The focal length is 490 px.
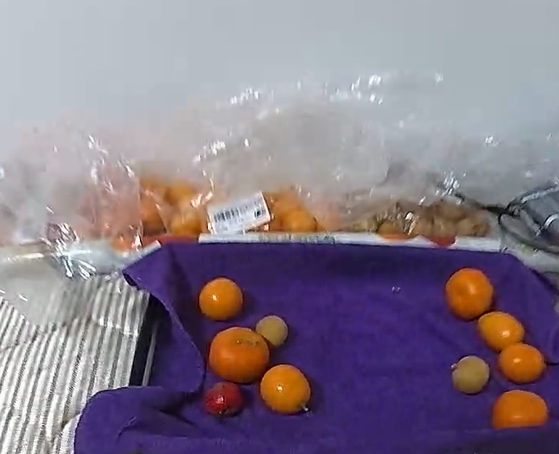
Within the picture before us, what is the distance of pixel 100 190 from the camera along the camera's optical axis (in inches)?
17.72

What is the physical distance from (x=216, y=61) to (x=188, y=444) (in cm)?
39.5

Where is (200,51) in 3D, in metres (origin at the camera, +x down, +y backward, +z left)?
(-0.190, -0.500, 0.084)

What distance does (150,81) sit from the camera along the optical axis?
19.98 inches

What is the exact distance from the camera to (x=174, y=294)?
0.368 m

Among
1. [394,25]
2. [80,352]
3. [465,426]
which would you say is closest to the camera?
[465,426]

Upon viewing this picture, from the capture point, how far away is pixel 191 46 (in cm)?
49.6

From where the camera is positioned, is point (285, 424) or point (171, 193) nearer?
point (285, 424)

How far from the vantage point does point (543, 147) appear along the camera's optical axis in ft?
1.560

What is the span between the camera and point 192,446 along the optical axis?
0.250m

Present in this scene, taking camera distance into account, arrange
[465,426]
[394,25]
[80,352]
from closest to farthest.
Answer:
[465,426] → [80,352] → [394,25]

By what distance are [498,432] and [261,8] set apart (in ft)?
1.477

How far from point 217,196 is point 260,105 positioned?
0.343 ft

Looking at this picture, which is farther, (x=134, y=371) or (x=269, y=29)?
(x=269, y=29)

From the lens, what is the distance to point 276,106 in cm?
49.6

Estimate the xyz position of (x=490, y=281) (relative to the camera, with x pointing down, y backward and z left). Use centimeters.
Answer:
(4.5, -42.4, -19.5)

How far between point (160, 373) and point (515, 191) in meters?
0.423

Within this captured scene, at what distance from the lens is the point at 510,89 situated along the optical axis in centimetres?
55.4

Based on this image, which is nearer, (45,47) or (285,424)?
(285,424)

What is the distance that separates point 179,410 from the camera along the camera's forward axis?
300mm

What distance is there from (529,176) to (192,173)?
1.176ft

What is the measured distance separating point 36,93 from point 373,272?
1.360ft

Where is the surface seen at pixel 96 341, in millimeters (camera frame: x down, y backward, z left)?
(87, -368, 148)
